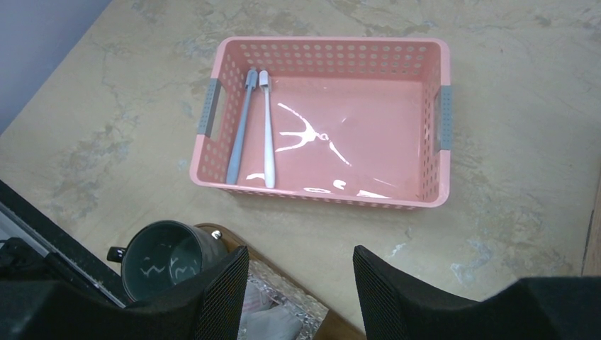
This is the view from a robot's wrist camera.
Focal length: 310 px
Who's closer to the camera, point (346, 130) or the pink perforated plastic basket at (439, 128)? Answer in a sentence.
Weighing point (346, 130) against the pink perforated plastic basket at (439, 128) for camera distance, the nearer is the pink perforated plastic basket at (439, 128).
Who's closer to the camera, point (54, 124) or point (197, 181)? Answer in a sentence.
Weighing point (54, 124) against point (197, 181) for camera distance, the nearer is point (197, 181).
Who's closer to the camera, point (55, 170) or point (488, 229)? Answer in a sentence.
Weighing point (55, 170) against point (488, 229) for camera distance, the nearer is point (488, 229).
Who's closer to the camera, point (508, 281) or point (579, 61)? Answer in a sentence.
Weighing point (508, 281) against point (579, 61) for camera distance, the nearer is point (508, 281).
